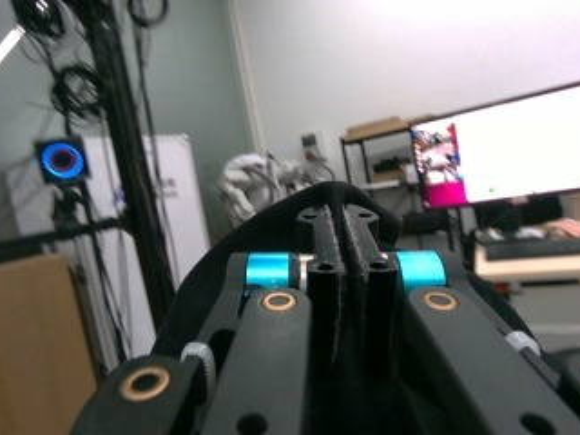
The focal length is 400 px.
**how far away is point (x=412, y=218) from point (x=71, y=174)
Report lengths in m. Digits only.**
2.38

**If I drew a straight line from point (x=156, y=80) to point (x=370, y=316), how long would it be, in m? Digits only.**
3.72

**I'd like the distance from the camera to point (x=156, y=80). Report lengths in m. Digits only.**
3.40

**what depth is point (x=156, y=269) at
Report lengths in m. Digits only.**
1.35

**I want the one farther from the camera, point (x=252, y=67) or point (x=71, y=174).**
point (x=252, y=67)

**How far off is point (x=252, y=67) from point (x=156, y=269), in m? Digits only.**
3.35

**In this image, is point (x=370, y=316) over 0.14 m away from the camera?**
No.

